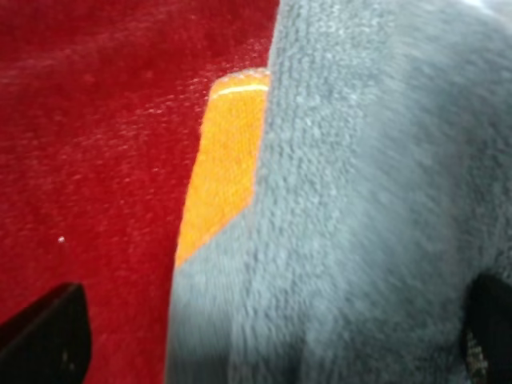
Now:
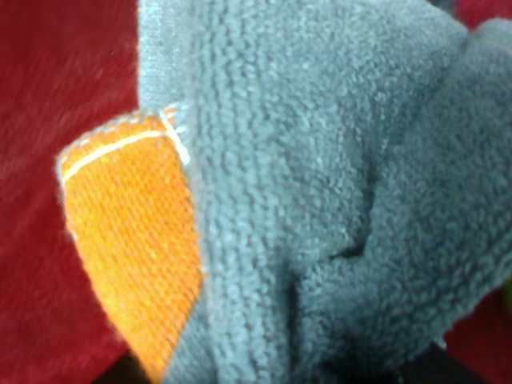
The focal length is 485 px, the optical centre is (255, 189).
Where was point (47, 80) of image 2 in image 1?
out of view
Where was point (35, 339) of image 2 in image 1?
hidden
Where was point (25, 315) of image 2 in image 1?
hidden
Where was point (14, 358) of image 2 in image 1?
hidden
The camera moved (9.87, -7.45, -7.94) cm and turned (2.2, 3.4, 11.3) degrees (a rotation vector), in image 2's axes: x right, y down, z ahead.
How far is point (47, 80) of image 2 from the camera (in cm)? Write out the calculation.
Same point in image 1: out of view, so can't triangulate
Depth by eye ≈ 23.2 cm
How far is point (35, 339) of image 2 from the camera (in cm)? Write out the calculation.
Same point in image 1: hidden, so can't triangulate
Depth by eye ≈ 25.0 cm
